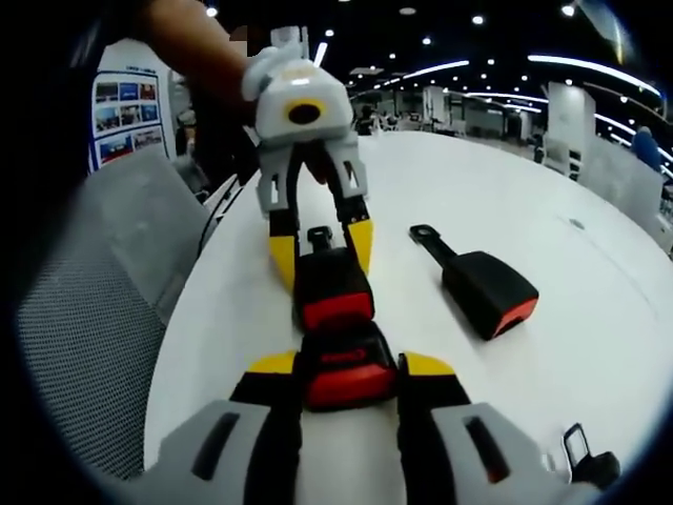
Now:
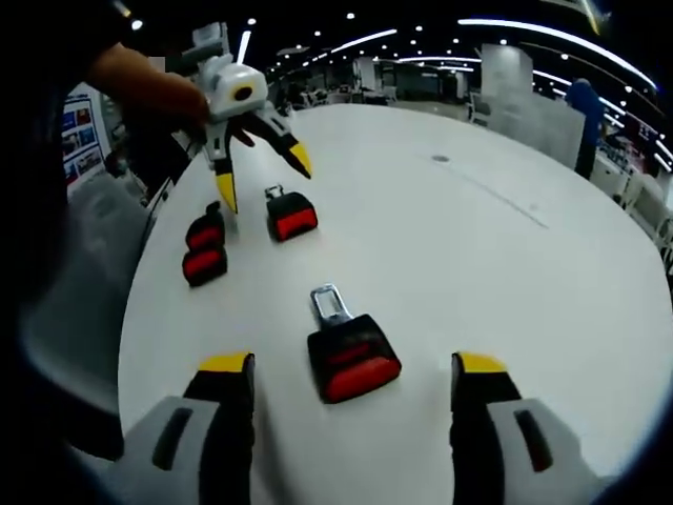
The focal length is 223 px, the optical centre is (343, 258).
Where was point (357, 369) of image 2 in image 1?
moved
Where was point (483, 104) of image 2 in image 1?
[553, 149]
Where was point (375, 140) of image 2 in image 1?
[498, 183]
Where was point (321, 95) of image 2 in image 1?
[391, 120]
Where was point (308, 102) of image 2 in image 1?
[378, 127]
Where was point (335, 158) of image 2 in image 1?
[472, 199]
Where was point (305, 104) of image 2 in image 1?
[375, 128]
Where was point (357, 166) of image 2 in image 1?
[505, 218]
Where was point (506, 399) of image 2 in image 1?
on the gripper
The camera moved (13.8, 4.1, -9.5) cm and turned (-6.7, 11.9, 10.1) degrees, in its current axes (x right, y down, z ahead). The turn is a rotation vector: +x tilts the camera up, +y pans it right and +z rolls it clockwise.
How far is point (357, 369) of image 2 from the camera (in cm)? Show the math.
Match in image 1: it moved, so can't triangulate
Depth by eye ≈ 10.8 cm
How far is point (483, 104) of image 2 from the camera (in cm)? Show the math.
Match in image 1: (553, 149)
Lens distortion: too large to triangulate
Depth by eye ≈ 169.8 cm
